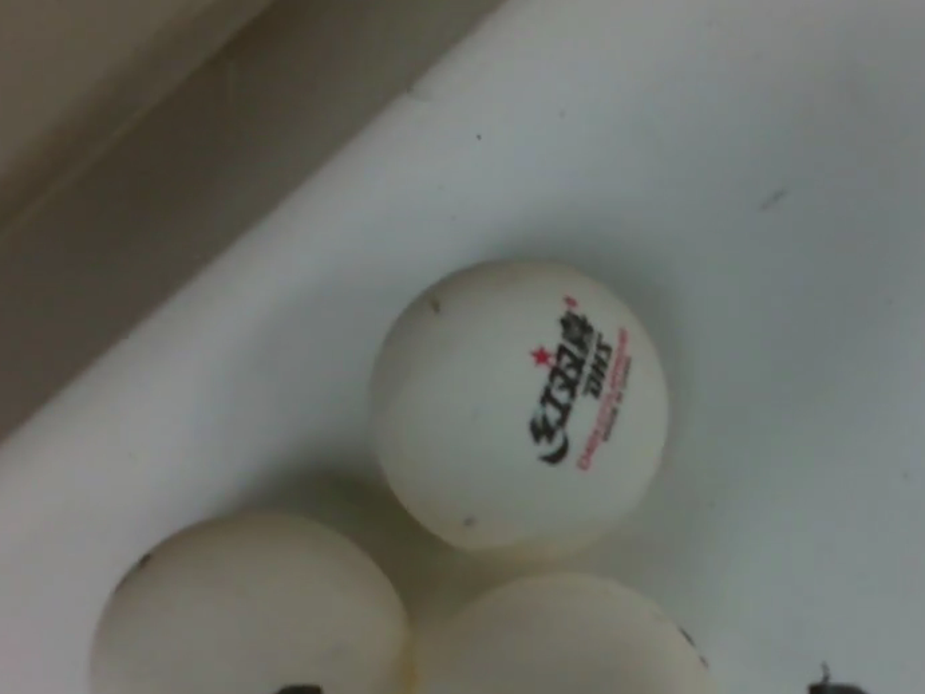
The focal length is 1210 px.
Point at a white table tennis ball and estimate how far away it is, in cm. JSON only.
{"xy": [520, 381], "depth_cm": 14.4}
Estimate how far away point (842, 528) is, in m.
0.179
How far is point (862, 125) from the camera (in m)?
0.195
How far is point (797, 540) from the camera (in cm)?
17.9
